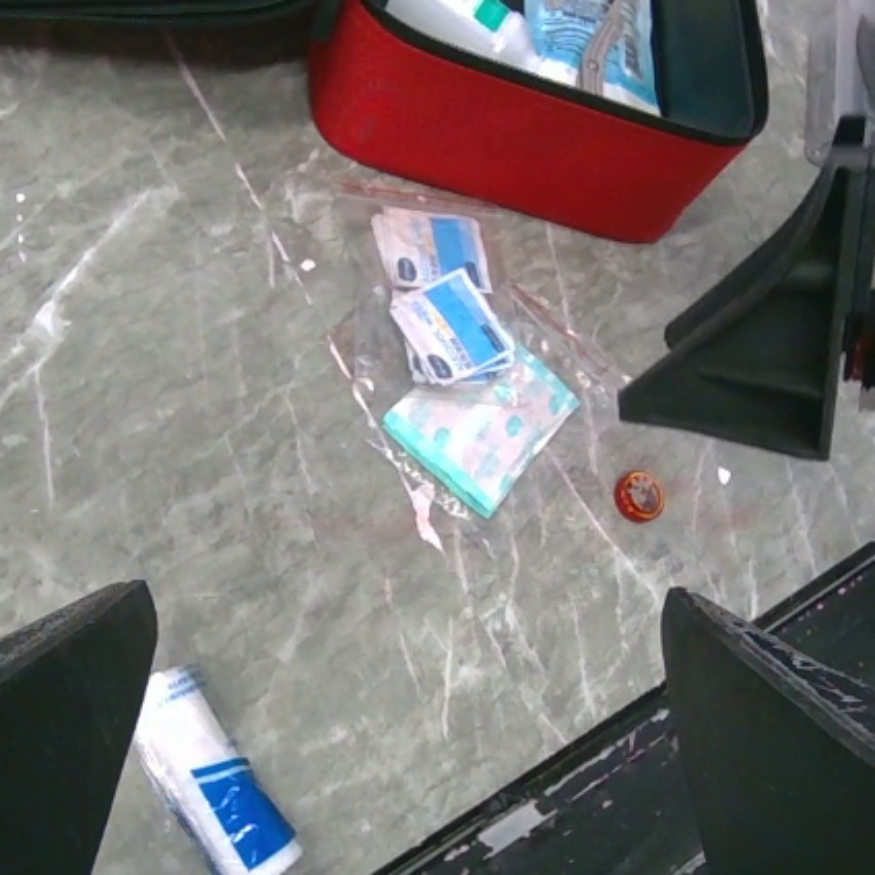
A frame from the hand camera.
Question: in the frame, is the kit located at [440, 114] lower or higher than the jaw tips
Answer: higher

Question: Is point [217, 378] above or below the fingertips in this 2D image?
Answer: above

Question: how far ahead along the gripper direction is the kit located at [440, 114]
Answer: ~32.7 centimeters

